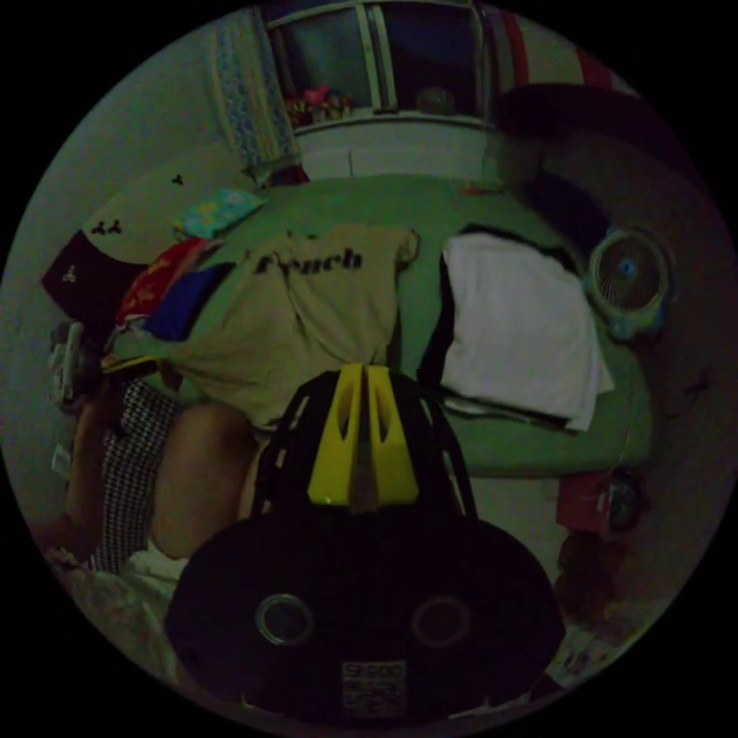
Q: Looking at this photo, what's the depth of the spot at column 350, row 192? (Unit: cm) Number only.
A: 104.1
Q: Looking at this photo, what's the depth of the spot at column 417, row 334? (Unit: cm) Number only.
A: 48.6
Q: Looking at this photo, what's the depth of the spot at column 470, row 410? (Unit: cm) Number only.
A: 34.8
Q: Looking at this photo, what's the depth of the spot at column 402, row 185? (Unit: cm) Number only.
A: 105.0
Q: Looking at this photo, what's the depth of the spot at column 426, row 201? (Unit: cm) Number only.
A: 88.2
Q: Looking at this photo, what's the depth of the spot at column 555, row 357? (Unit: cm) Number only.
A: 29.8
